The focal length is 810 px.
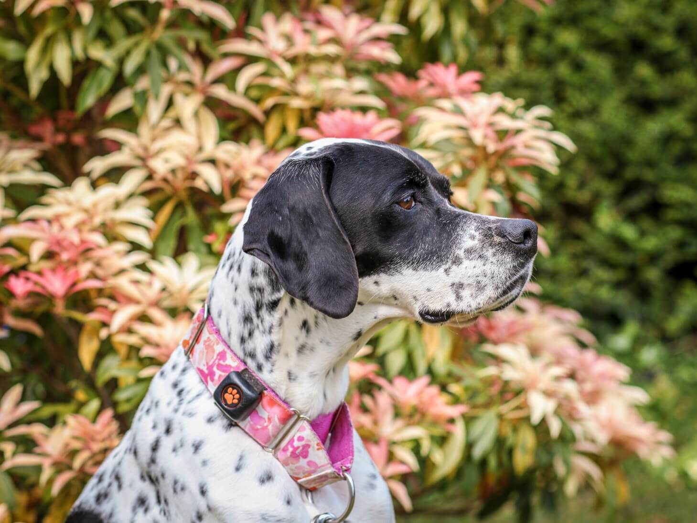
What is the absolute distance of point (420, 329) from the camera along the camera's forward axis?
10.4 ft

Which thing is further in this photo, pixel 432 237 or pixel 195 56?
pixel 195 56

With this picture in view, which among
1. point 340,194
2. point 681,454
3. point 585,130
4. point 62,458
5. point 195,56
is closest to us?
point 340,194

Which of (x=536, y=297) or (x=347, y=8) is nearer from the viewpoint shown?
(x=347, y=8)

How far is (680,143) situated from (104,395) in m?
4.88

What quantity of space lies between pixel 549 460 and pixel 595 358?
0.63 metres

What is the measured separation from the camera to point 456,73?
3.44m

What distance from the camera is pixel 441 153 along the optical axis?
10.1 ft

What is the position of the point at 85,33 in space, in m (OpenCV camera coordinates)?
(-1.02, -0.88, 3.13)

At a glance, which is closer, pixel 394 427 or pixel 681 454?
pixel 394 427

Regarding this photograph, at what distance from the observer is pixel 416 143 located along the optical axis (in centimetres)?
310

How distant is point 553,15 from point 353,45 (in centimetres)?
343

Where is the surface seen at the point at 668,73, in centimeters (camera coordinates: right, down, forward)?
(250, -146, 632)

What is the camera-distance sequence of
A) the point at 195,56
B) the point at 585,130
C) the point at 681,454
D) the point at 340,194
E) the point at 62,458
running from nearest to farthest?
the point at 340,194
the point at 62,458
the point at 195,56
the point at 681,454
the point at 585,130

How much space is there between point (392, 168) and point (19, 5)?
1.65m

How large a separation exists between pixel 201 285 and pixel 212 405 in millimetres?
900

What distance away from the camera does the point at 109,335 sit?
312 centimetres

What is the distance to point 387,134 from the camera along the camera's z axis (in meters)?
2.97

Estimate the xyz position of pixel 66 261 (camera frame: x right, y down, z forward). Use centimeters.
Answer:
(-100, 0, 287)

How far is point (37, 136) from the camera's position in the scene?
11.6 ft

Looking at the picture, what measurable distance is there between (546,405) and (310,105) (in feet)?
4.76

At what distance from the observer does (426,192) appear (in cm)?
231

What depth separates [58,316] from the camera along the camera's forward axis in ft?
10.5
